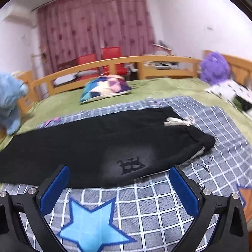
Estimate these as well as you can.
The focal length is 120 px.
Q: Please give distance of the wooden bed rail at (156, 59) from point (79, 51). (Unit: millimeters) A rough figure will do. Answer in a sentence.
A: The distance of the wooden bed rail at (156, 59) from point (79, 51) is about 1728 millimetres.
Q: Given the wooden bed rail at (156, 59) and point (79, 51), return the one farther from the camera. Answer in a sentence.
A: Between the wooden bed rail at (156, 59) and point (79, 51), the more distant from the lens is point (79, 51).
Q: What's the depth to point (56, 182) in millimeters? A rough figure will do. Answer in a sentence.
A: The distance between the lens and point (56, 182) is 76 millimetres.
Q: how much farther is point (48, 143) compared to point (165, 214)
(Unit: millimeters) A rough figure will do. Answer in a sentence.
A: Subtracting the depth of point (165, 214) from that of point (48, 143) gives 230 millimetres.
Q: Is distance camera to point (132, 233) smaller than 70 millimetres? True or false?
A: False
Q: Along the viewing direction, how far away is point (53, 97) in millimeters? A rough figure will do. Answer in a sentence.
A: The distance between the lens and point (53, 97) is 993 millimetres.
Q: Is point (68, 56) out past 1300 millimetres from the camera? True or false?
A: True
